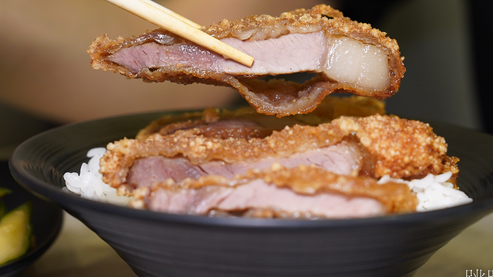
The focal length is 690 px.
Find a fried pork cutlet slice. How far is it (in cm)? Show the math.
Pixel: (281, 147)
Opposite edges: (99, 162), (446, 144)
Size in the image = sqrt((446 - 99)**2 + (162 - 144)**2) = 347 px
True size ~ 11.2 cm
Depth = focal length * true size / size in the image = 690 * 11.2 / 347 = 22.3 cm
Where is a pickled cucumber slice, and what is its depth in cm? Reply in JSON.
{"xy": [3, 239], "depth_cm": 24.7}
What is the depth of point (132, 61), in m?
0.240
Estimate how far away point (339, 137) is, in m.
0.223
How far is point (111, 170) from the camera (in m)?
0.226
